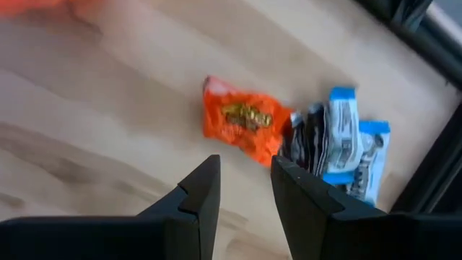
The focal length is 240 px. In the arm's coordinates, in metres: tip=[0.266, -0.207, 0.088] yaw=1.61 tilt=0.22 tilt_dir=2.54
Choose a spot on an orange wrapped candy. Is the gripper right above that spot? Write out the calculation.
Orange wrapped candy: pixel (242, 123)
Where the gripper would land: (229, 133)
Gap right in the picture ~ 0.009 m
Gap up in the picture ~ 0.008 m
Picture right, in the arm's axes = (cos(yaw), sin(yaw)) = (cos(1.61), sin(1.61)) = (-0.039, 0.999)
Picture up, in the arm's axes = (-sin(yaw), cos(yaw)) = (-0.999, -0.039)
Move = gap right * picture right + gap up * picture up = 0.009 * (-0.039, 0.999) + 0.008 * (-0.999, -0.039) = (-0.008, 0.009) m
Target = tip + move = (0.266, -0.207) + (-0.008, 0.009) = (0.258, -0.198) m
Length of the move = sqrt((-0.008)**2 + 0.009**2) = 0.012 m
Lined up (within 0.02 m)? 0.012 < 0.02, so yes
